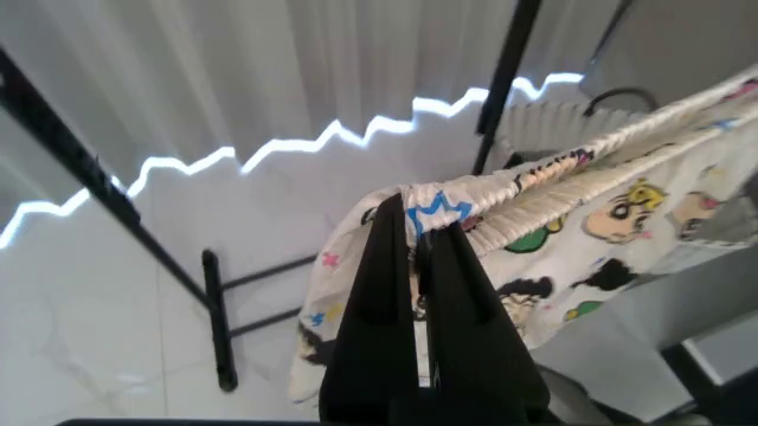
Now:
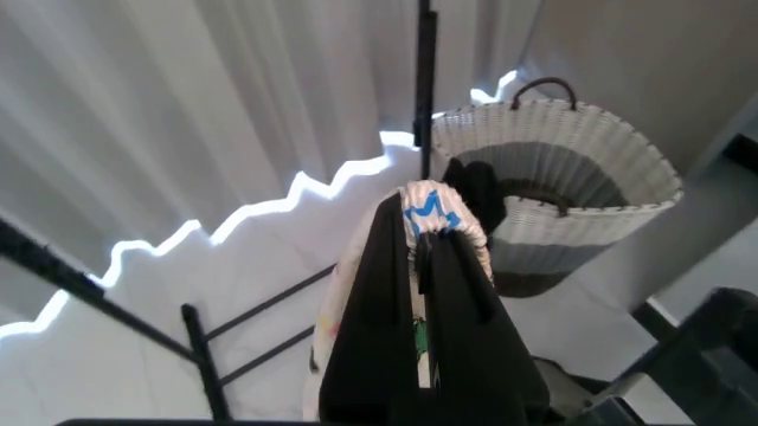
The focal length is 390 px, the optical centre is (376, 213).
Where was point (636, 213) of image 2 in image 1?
[703, 247]
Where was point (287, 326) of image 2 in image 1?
[304, 291]
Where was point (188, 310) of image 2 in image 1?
[209, 256]
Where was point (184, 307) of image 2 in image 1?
[205, 252]
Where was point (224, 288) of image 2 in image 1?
[248, 241]
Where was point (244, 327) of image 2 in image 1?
[262, 284]
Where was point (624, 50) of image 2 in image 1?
[709, 78]
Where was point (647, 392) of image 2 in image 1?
out of view
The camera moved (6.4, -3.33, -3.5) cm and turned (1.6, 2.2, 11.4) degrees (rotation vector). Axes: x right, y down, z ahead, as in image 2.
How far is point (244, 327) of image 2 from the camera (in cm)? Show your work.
In image 1: (262, 284)
Lens distortion: small
Without the rotation = (262, 284) rotated by (-1.6, -2.2, -11.4) degrees = (263, 319)
Disparity in x = 263 - 244 = 19 px
Pixels from centre = 263 - 376 = -113 px
Depth = (focal length · move right - pixels from centre · move ahead) / disparity = (390 · 6.4 - (-113) · (-3.5)) / 19 = (2496 - 395.5) / 19 = 2100.5 / 19 = 110.6 cm
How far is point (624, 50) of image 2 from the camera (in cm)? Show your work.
In image 1: (709, 78)
Lens distortion: small
Without the rotation = (709, 78) rotated by (-1.6, -2.2, -11.4) degrees = (650, 35)
Disparity in x = 650 - 624 = 26 px
Pixels from centre = 650 - 376 = 274 px
Depth = (focal length · move right - pixels from centre · move ahead) / disparity = (390 · 6.4 - 274 · (-3.5)) / 26 = (2496 - (-959)) / 26 = 3455 / 26 = 132.9 cm
